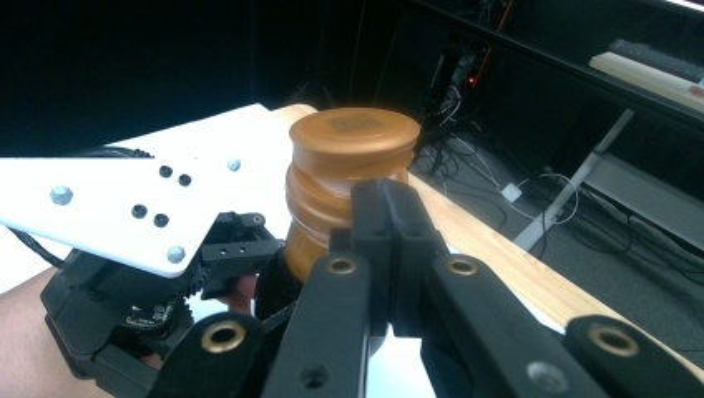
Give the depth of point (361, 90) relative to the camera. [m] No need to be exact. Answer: 1.44 metres.
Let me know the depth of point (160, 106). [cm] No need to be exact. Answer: 116 centimetres.
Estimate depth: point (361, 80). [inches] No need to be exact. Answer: 56 inches.
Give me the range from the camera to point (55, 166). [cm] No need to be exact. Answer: 10 centimetres.
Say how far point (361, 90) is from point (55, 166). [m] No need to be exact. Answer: 1.41 metres.
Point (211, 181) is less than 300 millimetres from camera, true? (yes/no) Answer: Yes.
